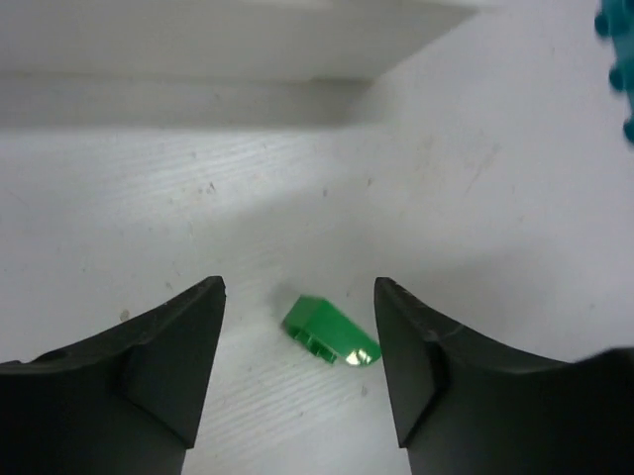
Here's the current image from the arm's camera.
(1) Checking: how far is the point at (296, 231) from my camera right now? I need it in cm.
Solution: It's roughly 23.0 cm from the lens.
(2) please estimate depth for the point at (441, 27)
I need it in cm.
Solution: Somewhere near 18.5 cm.
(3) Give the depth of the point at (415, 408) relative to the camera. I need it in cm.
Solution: I'd say 9.5 cm.
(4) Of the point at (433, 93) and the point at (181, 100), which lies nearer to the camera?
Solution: The point at (181, 100), it seems.
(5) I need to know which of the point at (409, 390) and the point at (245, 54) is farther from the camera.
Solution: The point at (245, 54) is deeper.
